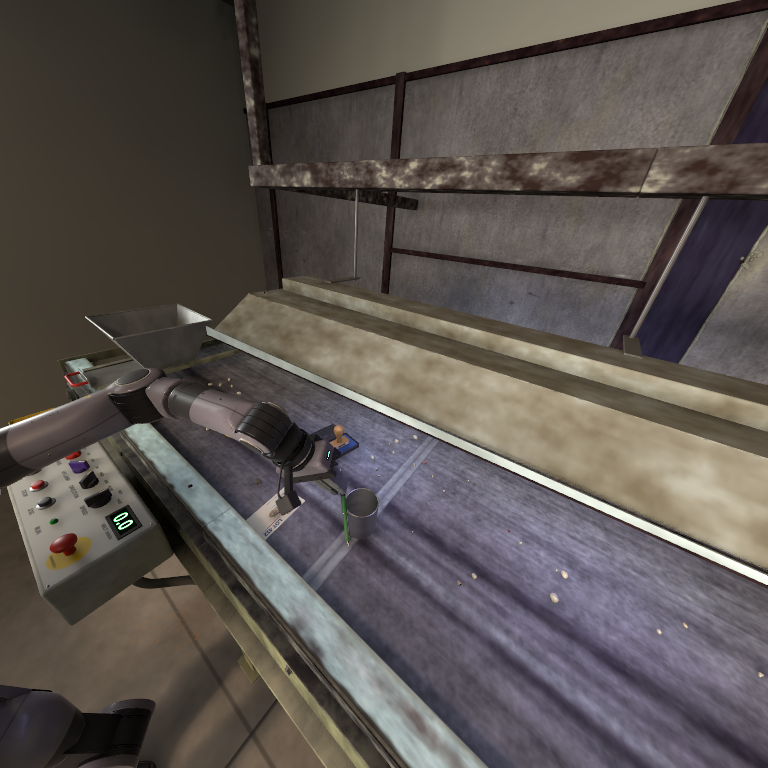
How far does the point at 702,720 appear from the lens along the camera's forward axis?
0.448 meters

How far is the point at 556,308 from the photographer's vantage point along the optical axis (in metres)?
1.386

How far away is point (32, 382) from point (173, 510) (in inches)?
77.00

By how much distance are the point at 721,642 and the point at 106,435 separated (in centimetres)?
118.1

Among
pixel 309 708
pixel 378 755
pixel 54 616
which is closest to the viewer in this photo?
pixel 378 755

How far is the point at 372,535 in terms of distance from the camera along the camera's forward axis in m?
0.671

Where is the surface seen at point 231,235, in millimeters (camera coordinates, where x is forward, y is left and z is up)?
(2337, 1241, 1209)

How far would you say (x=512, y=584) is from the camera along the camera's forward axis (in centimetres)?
60.0

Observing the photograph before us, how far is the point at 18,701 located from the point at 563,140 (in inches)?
87.11

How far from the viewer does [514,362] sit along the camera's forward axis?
0.473 meters

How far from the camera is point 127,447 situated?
84.8 cm

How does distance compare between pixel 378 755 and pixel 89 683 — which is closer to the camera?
pixel 378 755

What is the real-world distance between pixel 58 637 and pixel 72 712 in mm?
837

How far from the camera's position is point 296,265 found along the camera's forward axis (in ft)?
7.733

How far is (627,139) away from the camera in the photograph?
1063 mm

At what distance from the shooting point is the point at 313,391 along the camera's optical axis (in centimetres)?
120.0

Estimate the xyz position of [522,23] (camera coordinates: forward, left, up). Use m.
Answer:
(1.131, -0.546, 1.420)

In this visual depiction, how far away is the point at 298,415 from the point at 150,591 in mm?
1059

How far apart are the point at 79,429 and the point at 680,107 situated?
6.123 feet

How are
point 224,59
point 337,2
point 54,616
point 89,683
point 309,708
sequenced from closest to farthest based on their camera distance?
point 309,708
point 89,683
point 54,616
point 337,2
point 224,59

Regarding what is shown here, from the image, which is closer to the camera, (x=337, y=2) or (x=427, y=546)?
(x=427, y=546)

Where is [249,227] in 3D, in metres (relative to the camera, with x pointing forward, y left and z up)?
(2.427, 1.137, 1.323)

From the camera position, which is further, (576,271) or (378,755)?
(576,271)
